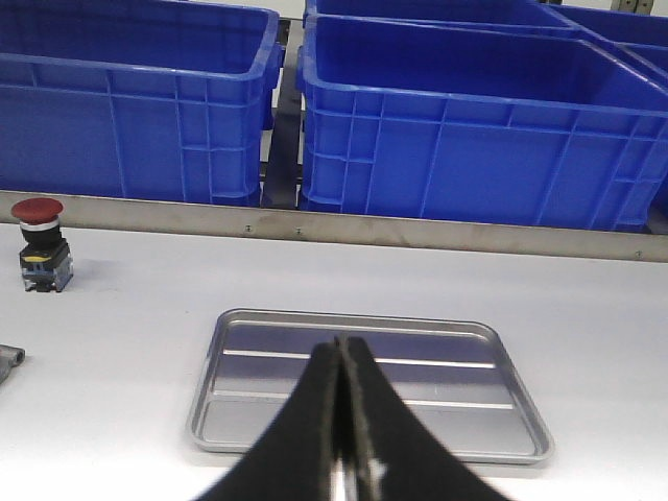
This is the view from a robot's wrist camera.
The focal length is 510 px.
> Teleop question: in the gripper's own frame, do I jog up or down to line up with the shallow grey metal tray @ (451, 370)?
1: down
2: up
1
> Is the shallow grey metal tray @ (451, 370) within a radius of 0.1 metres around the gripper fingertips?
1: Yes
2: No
2
